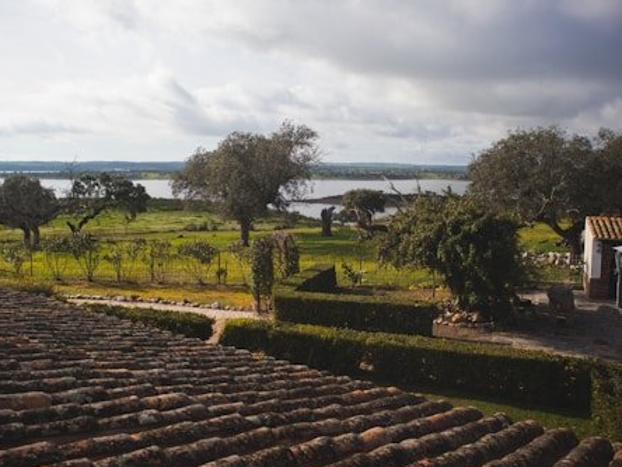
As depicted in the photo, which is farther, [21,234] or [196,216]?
[196,216]

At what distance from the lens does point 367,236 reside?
40798mm

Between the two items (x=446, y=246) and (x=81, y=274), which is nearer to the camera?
(x=446, y=246)

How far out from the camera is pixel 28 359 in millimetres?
5503

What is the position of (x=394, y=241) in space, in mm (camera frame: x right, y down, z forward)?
(3404, 331, 22242)

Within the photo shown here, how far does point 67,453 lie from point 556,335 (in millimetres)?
18157

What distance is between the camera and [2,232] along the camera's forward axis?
58806mm

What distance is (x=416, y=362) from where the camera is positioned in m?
14.4

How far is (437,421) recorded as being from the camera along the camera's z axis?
17.0ft

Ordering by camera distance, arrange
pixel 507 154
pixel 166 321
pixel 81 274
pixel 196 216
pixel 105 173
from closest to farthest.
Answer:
pixel 166 321, pixel 81 274, pixel 507 154, pixel 105 173, pixel 196 216

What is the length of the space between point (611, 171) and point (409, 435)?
41282 mm

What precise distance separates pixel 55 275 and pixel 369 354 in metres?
22.1

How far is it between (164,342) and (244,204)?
3693 centimetres

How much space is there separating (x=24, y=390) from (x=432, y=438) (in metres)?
3.51

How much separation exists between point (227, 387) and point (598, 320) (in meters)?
18.6

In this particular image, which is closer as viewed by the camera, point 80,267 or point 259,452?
point 259,452

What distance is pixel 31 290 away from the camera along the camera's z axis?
69.9ft

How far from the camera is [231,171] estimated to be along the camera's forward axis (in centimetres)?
4504

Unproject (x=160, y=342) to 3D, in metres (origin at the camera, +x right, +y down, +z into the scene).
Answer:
(-2.32, 1.67, 8.07)

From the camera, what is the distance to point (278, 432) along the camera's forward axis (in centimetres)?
440

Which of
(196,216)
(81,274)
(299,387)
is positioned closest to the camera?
(299,387)

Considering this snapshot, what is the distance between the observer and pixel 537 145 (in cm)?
3869

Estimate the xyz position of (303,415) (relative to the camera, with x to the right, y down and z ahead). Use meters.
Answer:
(-0.08, 1.68, 4.99)
